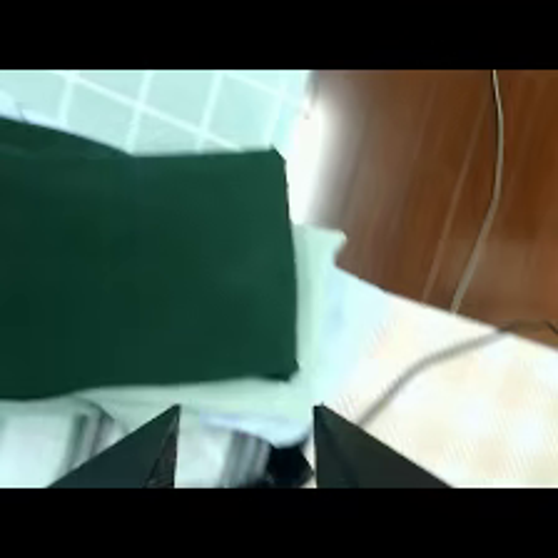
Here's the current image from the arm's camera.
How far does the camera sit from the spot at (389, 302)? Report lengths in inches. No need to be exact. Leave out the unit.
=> 20
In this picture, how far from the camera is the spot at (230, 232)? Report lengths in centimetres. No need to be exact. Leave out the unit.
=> 42
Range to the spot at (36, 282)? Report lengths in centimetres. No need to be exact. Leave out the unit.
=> 39
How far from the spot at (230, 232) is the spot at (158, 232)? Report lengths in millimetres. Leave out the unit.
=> 53
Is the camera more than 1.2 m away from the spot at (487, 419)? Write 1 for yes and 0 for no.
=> 0
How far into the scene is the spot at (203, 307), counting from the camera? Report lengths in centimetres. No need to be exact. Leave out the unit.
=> 41
